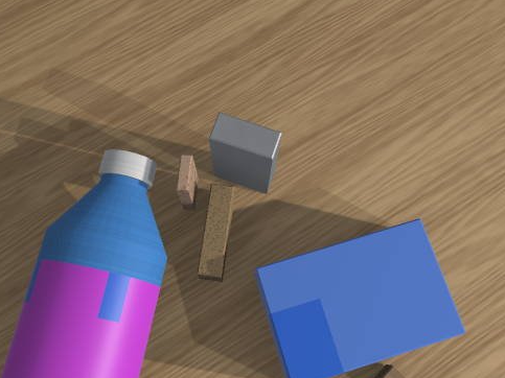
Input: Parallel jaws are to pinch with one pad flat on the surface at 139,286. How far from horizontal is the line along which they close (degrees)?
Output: 38
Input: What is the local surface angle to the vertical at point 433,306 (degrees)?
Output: 90
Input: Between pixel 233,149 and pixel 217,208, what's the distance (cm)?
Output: 4.8
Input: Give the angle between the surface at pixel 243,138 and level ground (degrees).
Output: 0
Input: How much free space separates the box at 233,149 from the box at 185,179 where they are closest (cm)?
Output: 1.0
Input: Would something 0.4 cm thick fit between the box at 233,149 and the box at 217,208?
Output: yes
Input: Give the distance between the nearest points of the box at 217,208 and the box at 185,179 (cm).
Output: 0.9
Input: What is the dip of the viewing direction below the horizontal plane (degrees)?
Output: 76
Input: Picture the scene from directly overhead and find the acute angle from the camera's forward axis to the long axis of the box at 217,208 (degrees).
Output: 4
